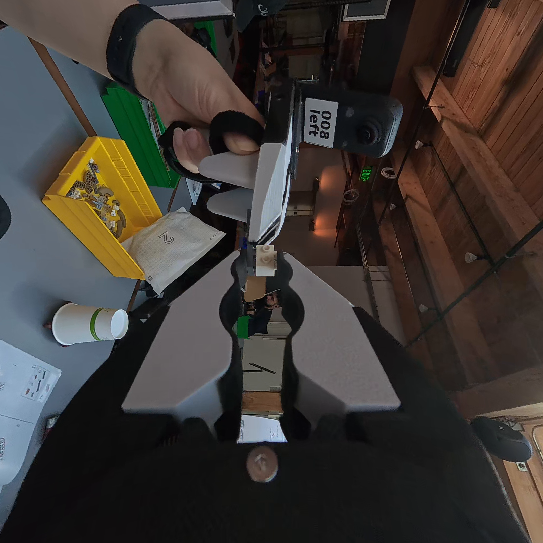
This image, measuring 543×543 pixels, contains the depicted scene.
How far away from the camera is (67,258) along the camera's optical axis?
0.577 meters

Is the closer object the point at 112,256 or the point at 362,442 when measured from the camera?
the point at 362,442

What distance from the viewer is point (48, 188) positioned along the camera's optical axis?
21.10 inches

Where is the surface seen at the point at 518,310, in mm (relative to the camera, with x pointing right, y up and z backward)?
(2368, -379, -2634)

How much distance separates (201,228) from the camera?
805 mm

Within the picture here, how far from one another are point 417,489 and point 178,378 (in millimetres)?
55

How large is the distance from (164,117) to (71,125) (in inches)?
21.40

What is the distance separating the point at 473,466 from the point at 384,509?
2.3cm

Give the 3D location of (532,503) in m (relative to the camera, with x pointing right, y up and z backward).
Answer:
(2.193, -1.962, -2.276)

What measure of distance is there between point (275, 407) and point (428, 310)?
9.690ft

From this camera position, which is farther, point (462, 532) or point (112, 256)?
point (112, 256)

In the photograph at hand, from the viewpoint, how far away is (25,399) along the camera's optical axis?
0.476 m

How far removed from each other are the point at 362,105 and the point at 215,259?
9.118 ft

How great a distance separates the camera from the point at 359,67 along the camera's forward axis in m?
4.446

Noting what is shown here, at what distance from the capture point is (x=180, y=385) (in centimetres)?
6.8

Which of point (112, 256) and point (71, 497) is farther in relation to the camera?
point (112, 256)

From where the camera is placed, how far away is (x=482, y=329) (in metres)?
3.095

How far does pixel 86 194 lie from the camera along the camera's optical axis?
629mm

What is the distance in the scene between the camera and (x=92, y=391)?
0.066 m

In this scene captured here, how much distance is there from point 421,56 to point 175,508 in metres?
5.891

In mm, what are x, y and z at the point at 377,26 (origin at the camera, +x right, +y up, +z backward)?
(1529, 3559, -4028)
